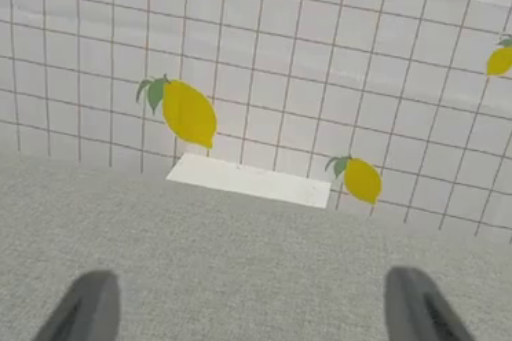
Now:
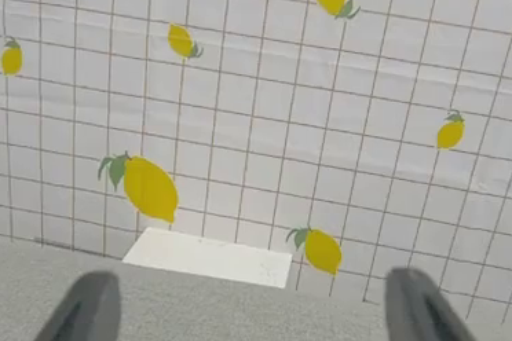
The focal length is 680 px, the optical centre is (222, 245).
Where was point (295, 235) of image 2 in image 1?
[335, 164]
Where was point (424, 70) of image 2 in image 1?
out of view
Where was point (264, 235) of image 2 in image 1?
[304, 163]
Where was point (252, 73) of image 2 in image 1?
out of view
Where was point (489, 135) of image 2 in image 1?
out of view
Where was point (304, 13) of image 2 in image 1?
out of view
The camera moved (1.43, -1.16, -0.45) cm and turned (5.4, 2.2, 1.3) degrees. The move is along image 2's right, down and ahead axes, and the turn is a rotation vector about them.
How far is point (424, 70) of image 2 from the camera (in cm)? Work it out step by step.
In image 1: out of view, so can't triangulate
Estimated depth ≈ 77.2 cm
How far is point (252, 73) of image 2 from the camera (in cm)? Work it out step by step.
In image 1: out of view, so can't triangulate
Estimated depth ≈ 80.7 cm
